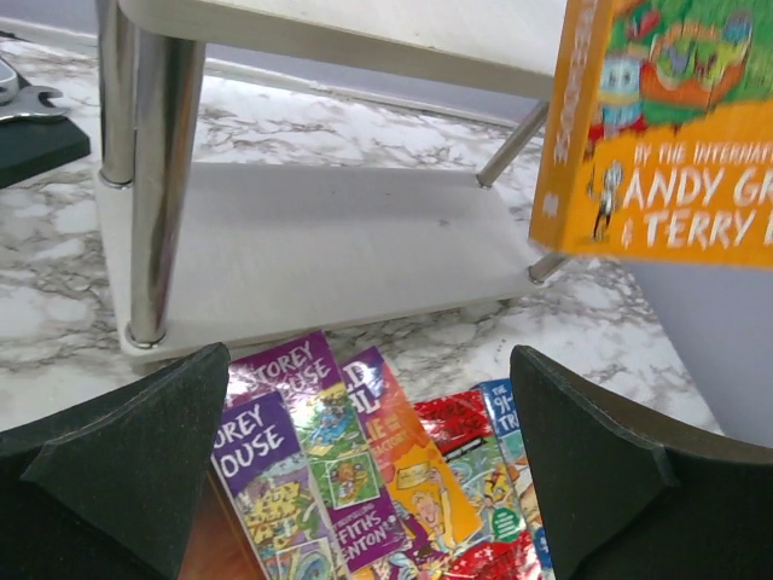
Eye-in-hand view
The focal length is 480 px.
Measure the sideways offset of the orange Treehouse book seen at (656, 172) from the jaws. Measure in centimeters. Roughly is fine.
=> 9 centimetres right
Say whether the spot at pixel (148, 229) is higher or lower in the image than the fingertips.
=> higher
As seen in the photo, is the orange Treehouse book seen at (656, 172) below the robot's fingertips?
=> no
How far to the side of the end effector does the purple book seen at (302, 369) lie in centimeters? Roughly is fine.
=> 7 centimetres left
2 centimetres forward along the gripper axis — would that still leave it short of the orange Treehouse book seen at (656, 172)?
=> yes
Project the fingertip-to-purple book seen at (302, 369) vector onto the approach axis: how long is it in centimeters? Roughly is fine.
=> approximately 14 centimetres
